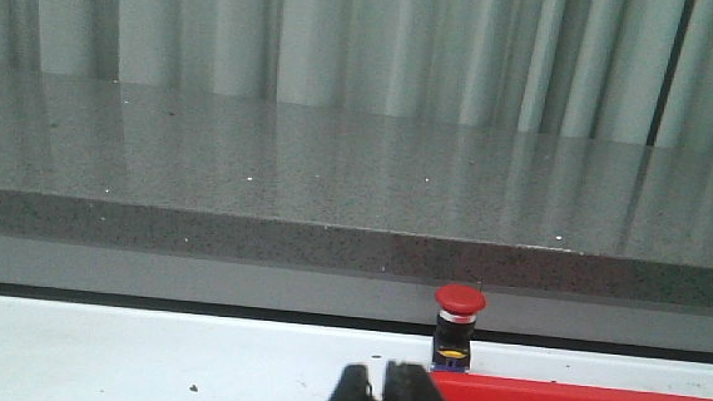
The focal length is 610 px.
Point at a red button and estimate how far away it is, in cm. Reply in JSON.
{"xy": [456, 298], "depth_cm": 46.3}
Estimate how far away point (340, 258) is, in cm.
53.2
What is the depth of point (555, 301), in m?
0.552
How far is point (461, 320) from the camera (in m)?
0.460
